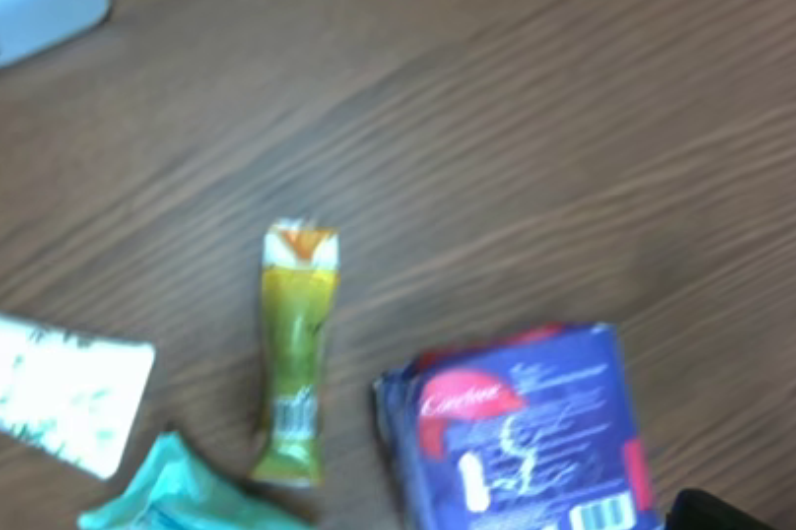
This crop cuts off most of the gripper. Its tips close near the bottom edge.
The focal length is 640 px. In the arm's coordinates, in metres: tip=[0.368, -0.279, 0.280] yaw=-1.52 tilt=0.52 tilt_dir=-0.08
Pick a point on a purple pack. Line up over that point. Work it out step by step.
Purple pack: pixel (509, 432)
Spot straight below the gripper: (275, 393)
Offset right in the picture ≈ 0.119 m
Offset up in the picture ≈ -0.020 m
Picture right, in the arm's axes = (cos(yaw), sin(yaw)) = (cos(-1.52), sin(-1.52)) = (0.051, -0.999)
Picture up, in the arm's axes = (-sin(yaw), cos(yaw)) = (0.999, 0.051)
Move = offset right × picture right + offset up × picture up = 0.119 × (0.051, -0.999) + (-0.020) × (0.999, 0.051) = (-0.014, -0.120) m
Target = tip + move = (0.368, -0.279) + (-0.014, -0.120) = (0.354, -0.399) m
Length of the move = √((-0.014)² + (-0.120)²) = 0.121 m
Lined up already (within 0.02 m)? 0.121 ≥ 0.02, so no
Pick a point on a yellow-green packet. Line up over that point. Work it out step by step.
Yellow-green packet: pixel (302, 247)
Spot straight below the gripper: (275, 393)
Offset right in the picture ≈ 0.013 m
Offset up in the picture ≈ 0.073 m
Picture right, in the arm's axes = (cos(yaw), sin(yaw)) = (cos(-1.52), sin(-1.52)) = (0.051, -0.999)
Picture up, in the arm's axes = (-sin(yaw), cos(yaw)) = (0.999, 0.051)
Move = offset right × picture right + offset up × picture up = 0.013 × (0.051, -0.999) + 0.073 × (0.999, 0.051) = (0.074, -0.009) m
Target = tip + move = (0.368, -0.279) + (0.074, -0.009) = (0.442, -0.288) m
Length of the move = √(0.074² + (-0.009)²) = 0.075 m
Lined up already (within 0.02 m)? 0.075 ≥ 0.02, so no
